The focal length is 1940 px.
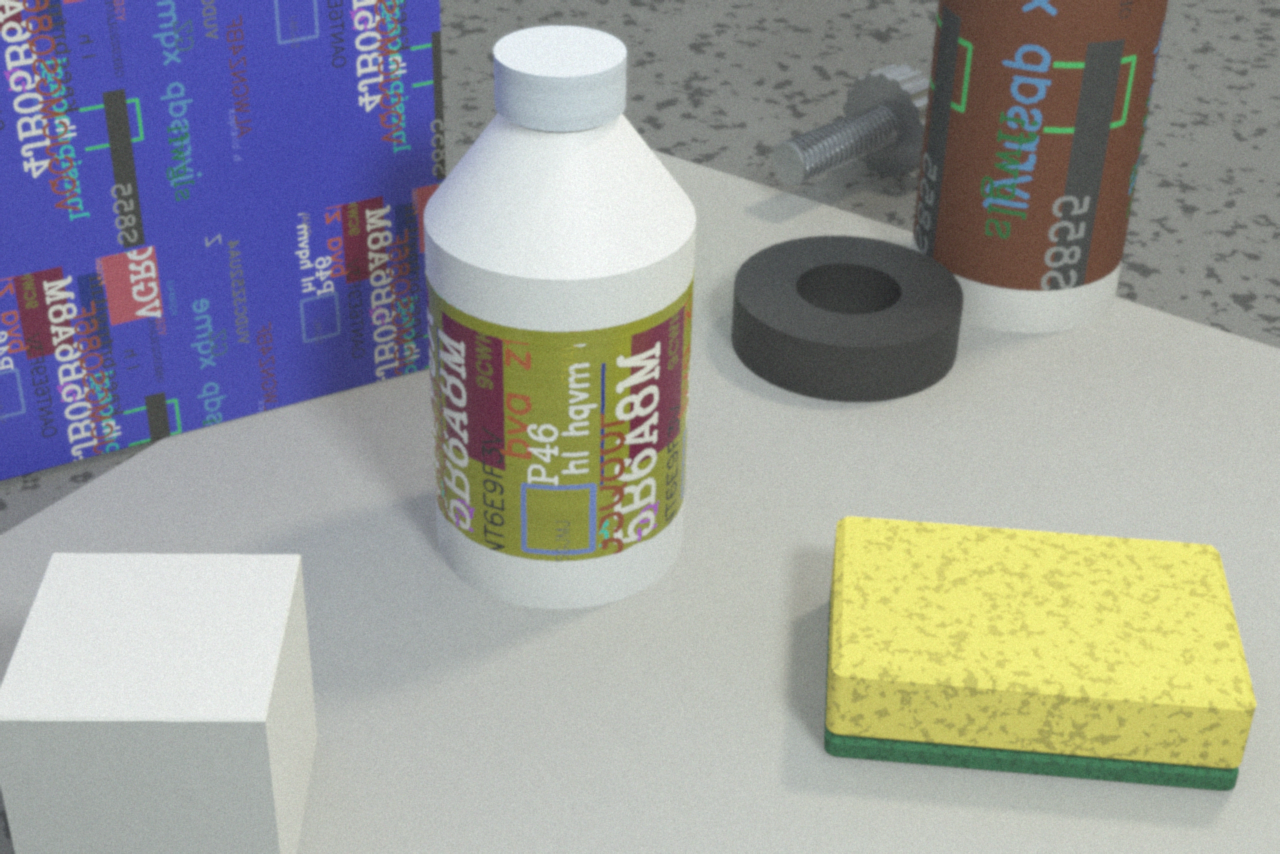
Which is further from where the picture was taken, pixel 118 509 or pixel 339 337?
pixel 339 337

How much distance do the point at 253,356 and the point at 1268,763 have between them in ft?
0.948

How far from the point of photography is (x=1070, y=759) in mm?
434

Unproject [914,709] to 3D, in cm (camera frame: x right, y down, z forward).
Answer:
(6.1, 6.3, 42.9)

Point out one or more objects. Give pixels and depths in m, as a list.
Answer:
- bottle [559, 336]: 0.440 m
- sponge [1035, 654]: 0.431 m

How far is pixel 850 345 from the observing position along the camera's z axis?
1.830 feet

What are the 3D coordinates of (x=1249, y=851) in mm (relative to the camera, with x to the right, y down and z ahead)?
(132, 92, 419)

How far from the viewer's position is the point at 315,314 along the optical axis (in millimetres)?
548

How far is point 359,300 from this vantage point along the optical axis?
55.3 cm

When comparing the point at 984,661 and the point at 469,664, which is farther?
the point at 469,664

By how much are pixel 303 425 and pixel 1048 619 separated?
0.731 feet

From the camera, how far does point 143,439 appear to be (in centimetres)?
54.0

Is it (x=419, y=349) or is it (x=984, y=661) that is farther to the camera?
(x=419, y=349)

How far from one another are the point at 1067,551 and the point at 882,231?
219 millimetres

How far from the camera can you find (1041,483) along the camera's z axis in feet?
1.755

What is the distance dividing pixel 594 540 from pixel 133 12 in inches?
6.81

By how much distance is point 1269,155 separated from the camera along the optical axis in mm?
722

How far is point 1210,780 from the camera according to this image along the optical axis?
43.2cm
